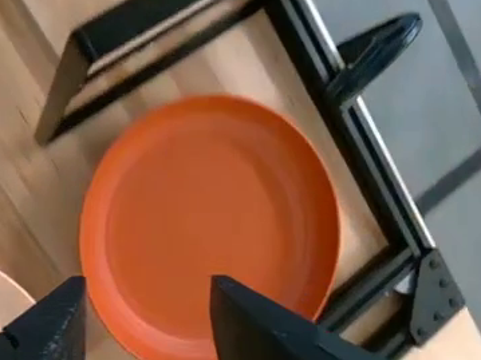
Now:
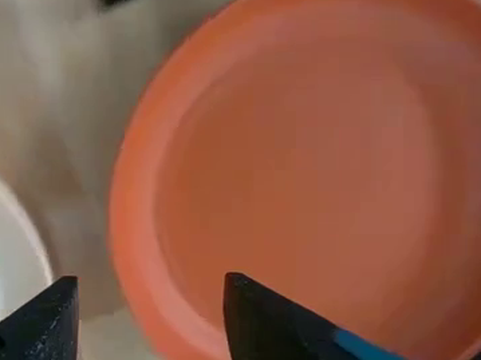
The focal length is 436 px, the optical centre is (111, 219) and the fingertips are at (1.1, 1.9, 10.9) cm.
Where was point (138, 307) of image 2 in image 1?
[119, 333]
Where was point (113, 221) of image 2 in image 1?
[86, 275]
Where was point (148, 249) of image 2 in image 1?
[113, 294]
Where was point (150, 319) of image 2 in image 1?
[131, 342]
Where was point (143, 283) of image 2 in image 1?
[118, 317]
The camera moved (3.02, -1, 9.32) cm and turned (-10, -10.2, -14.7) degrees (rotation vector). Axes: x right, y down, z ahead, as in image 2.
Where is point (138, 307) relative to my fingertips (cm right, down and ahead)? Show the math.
Match in image 1: (119, 333)
Lens distortion: small
Corrected for the turn = (119, 333) rotated by (10, 10.2, 14.7) degrees = (176, 264)
Disparity in y = 264 - 307 = -43 px
Pixels from centre = 264 - 219 = 45 px
Depth = (focal length · move down - pixels from centre · move ahead) / disparity = (436 · (-1) - 45 · 9.32) / (-43) = (-436 - 419.4) / (-43) = -855.4 / (-43) = 19.9 cm
Right of the camera = (x - centre x) · depth / focal length = (138 - 111) · 19.9 / 436 = 1.2 cm
Down from the camera = (y - centre y) · depth / focal length = (307 - 219) · 19.9 / 436 = 4.0 cm
From the fingertips = (right, down, depth) - fingertips = (1.2, 4.0, 19.9) - (1.1, 1.9, 10.9) = (0.1, 2.1, 9.0) cm
Between the fingers? no
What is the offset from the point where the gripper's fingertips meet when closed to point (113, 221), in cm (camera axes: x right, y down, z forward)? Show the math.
Match in image 1: (86, 275)
Lens distortion: small
Corrected for the turn = (86, 275) rotated by (10, 10.2, 14.7) degrees = (159, 201)
Disparity in x = 159 - 113 = 46 px
Pixels from centre = 159 - 111 = 48 px
Depth = (focal length · move right - pixels from centre · move ahead) / disparity = (436 · 3.02 - 48 · 9.32) / 46 = (1316.72 - 447.36) / 46 = 869.36 / 46 = 18.9 cm
Right of the camera = (x - centre x) · depth / focal length = (113 - 111) · 18.9 / 436 = 0.1 cm
Down from the camera = (y - centre y) · depth / focal length = (221 - 219) · 18.9 / 436 = 0.1 cm
From the fingertips = (right, down, depth) - fingertips = (0.1, 0.1, 18.9) - (1.1, 1.9, 10.9) = (-1.0, -1.8, 8.0) cm
Between the fingers? no
